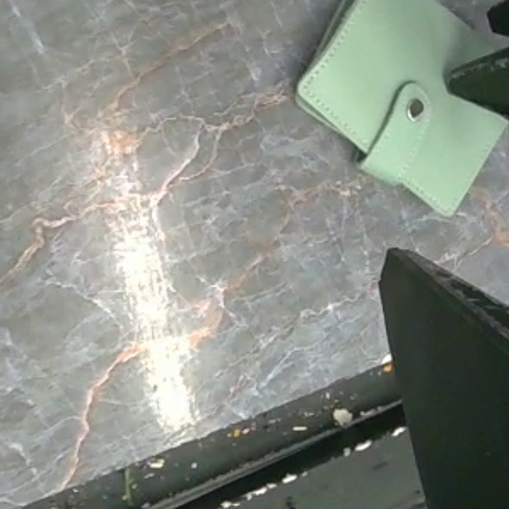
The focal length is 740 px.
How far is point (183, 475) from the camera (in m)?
0.328
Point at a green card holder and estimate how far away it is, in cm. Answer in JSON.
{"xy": [424, 135], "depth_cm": 33.5}
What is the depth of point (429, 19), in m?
0.334
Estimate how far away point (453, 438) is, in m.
0.111
